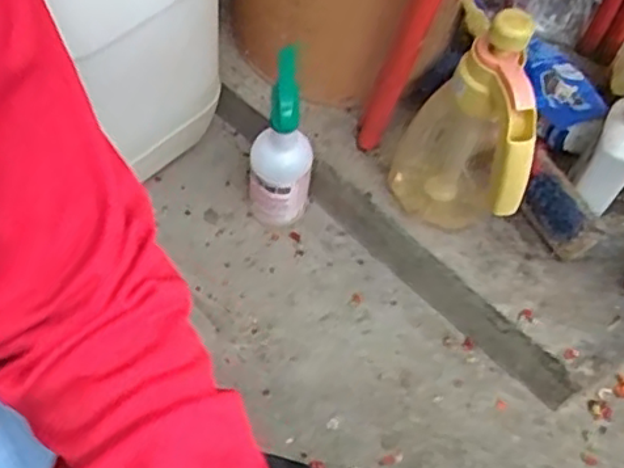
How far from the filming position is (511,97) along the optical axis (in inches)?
27.08

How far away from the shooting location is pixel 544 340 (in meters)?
0.82

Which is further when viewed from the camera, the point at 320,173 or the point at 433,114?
the point at 320,173

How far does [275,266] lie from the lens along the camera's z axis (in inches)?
36.35

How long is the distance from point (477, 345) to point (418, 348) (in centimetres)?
7.0

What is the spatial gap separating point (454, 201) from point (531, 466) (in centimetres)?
29.7

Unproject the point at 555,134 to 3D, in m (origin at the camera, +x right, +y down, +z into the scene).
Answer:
(0.295, -0.121, 0.923)

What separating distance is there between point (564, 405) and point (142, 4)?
62.9 centimetres

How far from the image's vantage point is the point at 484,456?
812 mm

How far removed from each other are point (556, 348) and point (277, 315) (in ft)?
1.05

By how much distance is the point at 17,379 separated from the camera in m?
0.33

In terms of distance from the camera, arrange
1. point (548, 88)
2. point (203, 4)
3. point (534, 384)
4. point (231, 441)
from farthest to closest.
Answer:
point (548, 88) > point (534, 384) > point (203, 4) > point (231, 441)

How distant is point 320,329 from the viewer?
0.89m

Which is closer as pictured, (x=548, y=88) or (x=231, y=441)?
(x=231, y=441)

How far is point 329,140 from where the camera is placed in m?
0.92

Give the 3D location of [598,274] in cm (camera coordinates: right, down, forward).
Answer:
(31.9, 4.5, 85.4)

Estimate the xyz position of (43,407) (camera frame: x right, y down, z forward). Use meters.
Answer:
(-0.125, 0.081, 0.336)

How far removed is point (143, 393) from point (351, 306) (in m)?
0.58

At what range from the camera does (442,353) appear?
0.86 metres

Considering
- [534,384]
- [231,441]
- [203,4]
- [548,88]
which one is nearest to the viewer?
[231,441]

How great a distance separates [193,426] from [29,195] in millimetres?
121

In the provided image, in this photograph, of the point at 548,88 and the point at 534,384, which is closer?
the point at 534,384

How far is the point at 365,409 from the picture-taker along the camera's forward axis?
0.84 metres
